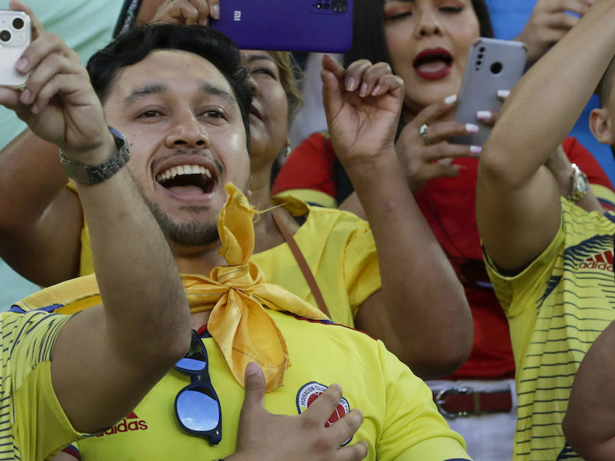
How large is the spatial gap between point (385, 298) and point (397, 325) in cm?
7

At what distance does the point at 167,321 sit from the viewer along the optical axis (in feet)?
14.5

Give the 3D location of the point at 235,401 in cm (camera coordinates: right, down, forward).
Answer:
(-15, 35, 525)

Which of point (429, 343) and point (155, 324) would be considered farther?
point (429, 343)

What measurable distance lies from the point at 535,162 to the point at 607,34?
366mm

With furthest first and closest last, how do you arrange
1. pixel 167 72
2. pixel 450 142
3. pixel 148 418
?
pixel 450 142 > pixel 167 72 > pixel 148 418

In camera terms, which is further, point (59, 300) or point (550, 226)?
point (550, 226)

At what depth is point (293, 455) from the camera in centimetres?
502

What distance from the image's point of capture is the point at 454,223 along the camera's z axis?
777 centimetres

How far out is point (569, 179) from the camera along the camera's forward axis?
745cm

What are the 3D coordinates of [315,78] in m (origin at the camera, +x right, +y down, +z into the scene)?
(0.03, -0.56, 9.53)

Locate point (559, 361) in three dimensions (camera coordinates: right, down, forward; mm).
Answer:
(631, 329, 6518)

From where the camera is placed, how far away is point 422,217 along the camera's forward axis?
6.47m

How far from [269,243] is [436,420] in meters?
1.42

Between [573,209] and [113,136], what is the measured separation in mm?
2897

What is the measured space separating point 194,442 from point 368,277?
1.66m

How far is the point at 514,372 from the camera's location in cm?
751

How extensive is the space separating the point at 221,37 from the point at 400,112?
1441mm

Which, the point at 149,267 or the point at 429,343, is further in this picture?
the point at 429,343

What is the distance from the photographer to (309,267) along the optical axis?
6640 mm

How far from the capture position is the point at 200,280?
5.60 metres

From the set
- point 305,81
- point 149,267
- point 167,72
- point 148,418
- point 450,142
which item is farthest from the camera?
point 305,81

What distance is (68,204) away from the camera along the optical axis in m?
6.72
